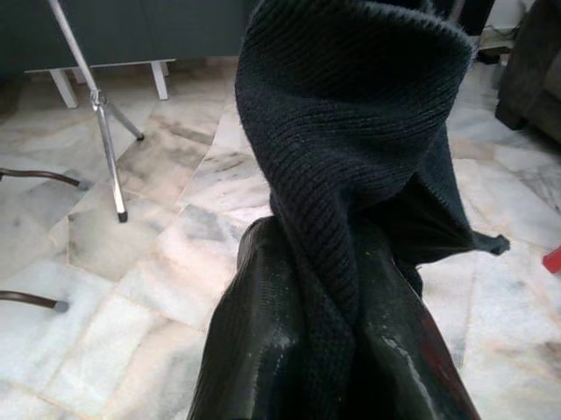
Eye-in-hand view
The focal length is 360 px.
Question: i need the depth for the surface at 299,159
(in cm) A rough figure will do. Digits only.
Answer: 6

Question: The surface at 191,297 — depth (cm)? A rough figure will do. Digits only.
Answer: 89

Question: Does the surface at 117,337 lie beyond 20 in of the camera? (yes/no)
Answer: yes

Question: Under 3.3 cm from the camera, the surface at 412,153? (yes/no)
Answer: no

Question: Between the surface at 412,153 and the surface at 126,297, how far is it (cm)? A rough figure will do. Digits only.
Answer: 95

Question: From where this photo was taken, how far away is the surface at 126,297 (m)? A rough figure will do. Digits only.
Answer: 0.89

